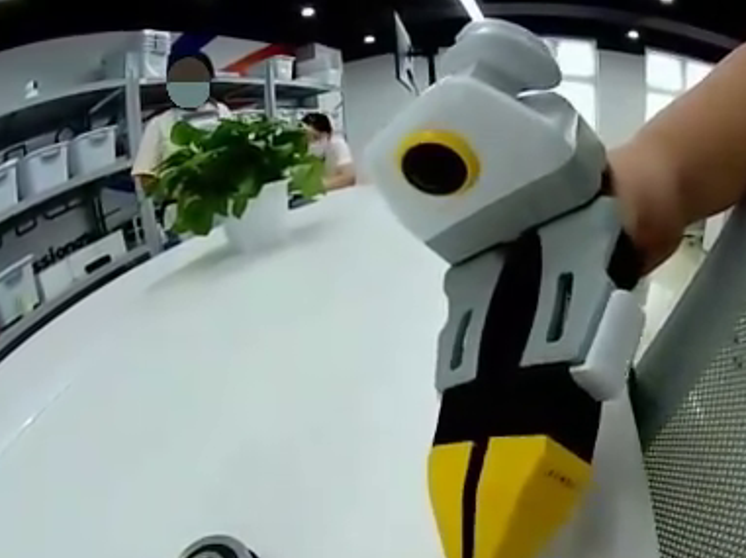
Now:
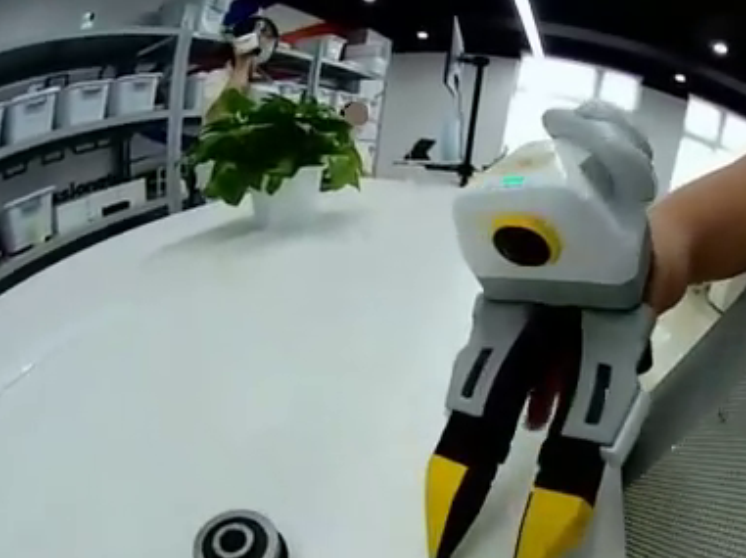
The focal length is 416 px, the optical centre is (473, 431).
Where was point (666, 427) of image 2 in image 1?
[675, 381]
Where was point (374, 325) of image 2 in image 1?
[352, 326]
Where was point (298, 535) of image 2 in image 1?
[281, 557]
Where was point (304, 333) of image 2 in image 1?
[280, 346]
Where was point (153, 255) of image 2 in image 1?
[133, 298]
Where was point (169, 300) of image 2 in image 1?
[148, 339]
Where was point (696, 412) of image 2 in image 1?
[704, 358]
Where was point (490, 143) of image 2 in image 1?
hidden
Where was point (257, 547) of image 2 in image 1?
out of view
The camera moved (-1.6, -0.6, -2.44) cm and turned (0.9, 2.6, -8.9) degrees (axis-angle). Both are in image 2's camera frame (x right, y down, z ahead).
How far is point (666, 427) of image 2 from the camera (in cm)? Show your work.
In image 1: (675, 381)
Lens distortion: too large to triangulate
Depth by eye ≈ 27.4 cm
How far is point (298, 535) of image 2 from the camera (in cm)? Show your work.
In image 1: (281, 557)
Lens distortion: too large to triangulate
Depth by eye ≈ 18.3 cm
